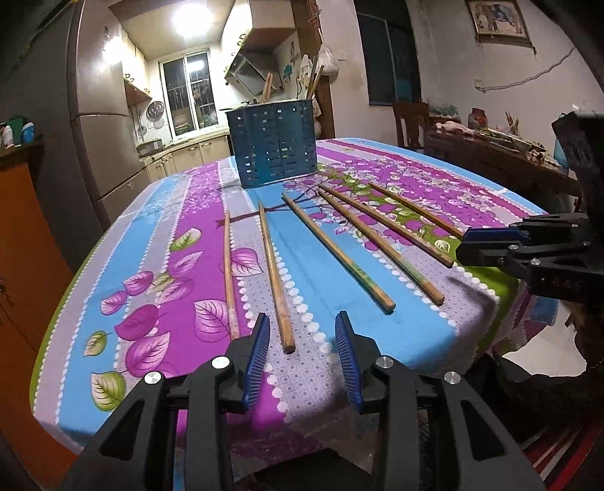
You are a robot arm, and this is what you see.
How far is the flowered tablecloth near 181,234 from me, looking through this camera? In cm, please. Answer: 27.3 cm.
I'm trying to tell which is farther from the camera, the wooden chair near 409,121 or the blue slotted utensil holder near 273,147. Answer: The wooden chair.
Seen from the camera, which is farther off, the spot at pixel 326,395 or the spot at pixel 162,147? Answer: The spot at pixel 162,147.
Is the spot at pixel 234,429 further away from the camera than the spot at pixel 362,264? Answer: No.
So how much further back is the spot at pixel 292,62 than the spot at pixel 326,306, then? In cm, please. Answer: 135.3 cm.
how far between the blue slotted utensil holder near 273,147 and the spot at pixel 326,395
In cm, please. Answer: 35.9 cm.
I'd like the distance from the camera to the spot at pixel 165,160. In cm, please. Answer: 202.1 cm.
